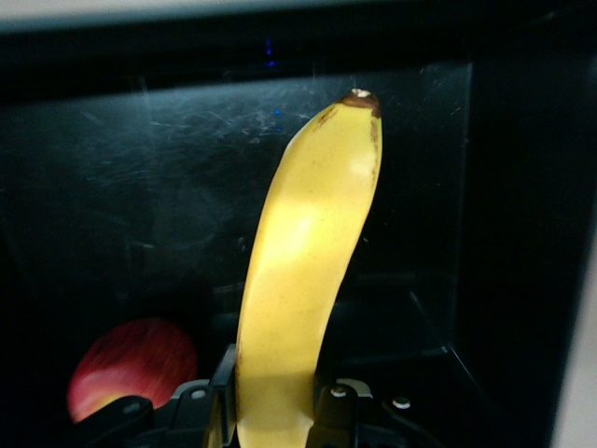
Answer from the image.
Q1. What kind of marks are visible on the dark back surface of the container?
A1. Light scratches and scuffs

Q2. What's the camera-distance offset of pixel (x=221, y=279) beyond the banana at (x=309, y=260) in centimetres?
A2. Pixel (x=221, y=279) sits 14.3 cm further back.

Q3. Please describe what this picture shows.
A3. A yellow banana stands upright between the jaws of a black gripper inside a dark, scratched container, with a red apple at the lower left.

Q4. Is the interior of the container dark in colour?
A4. Yes, it is.

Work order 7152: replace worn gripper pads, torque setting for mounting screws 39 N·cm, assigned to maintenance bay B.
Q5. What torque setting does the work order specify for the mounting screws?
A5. The specified torque setting is 39 N·cm.

